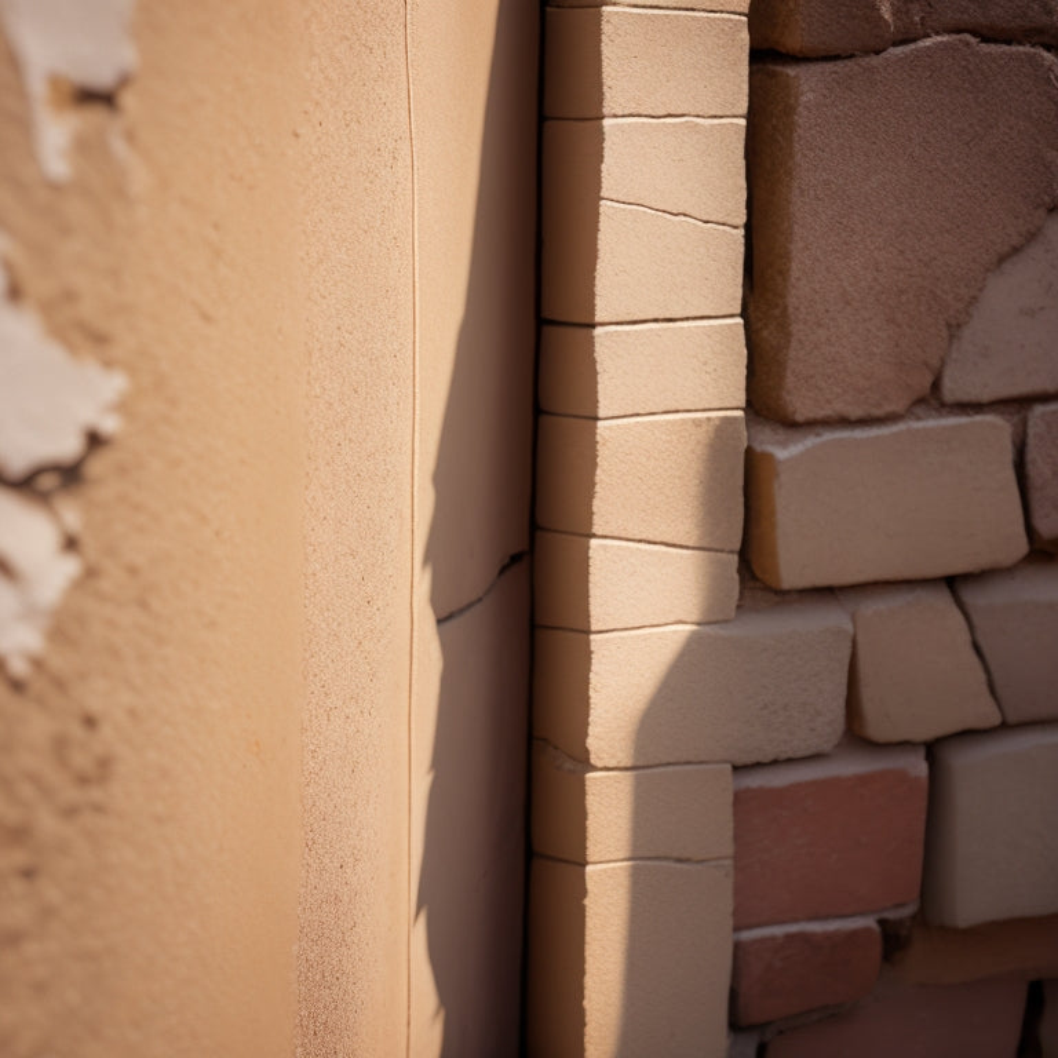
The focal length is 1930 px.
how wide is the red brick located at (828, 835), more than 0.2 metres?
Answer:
no
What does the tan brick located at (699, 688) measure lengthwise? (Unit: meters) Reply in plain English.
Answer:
The longest measurement of the tan brick located at (699, 688) is around 0.23 metres.
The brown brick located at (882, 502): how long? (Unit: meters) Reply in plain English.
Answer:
A ruler laid along the brown brick located at (882, 502) would read about 0.20 metres.
